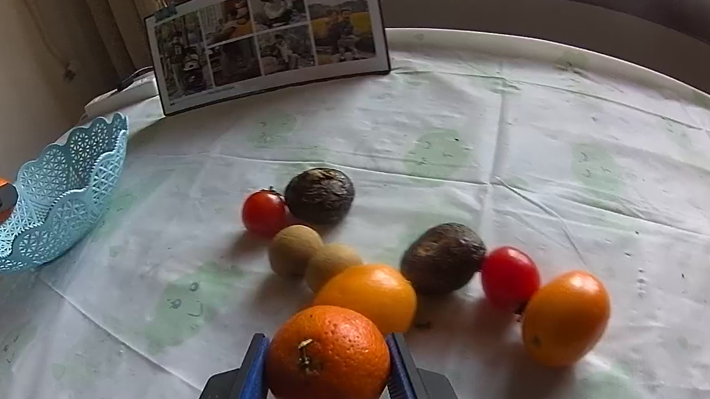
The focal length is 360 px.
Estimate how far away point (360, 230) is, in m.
0.21
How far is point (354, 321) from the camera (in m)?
0.11
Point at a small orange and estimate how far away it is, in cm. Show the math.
Position in the image: (329, 357)
Edges: (273, 338), (381, 392)
Size in pixels = sqrt((381 - 273)^2 + (392 - 338)^2) = 121 px
True size ≈ 3.5 cm
Depth = focal length * true size / size in pixels = 360 * 3.5 / 121 = 10.4 cm
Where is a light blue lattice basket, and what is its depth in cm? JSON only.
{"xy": [60, 208], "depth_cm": 20.5}
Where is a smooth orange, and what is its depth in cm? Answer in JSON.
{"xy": [568, 314], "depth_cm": 11.2}
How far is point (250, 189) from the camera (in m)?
0.26
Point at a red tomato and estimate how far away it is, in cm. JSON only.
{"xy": [509, 274], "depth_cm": 14.1}
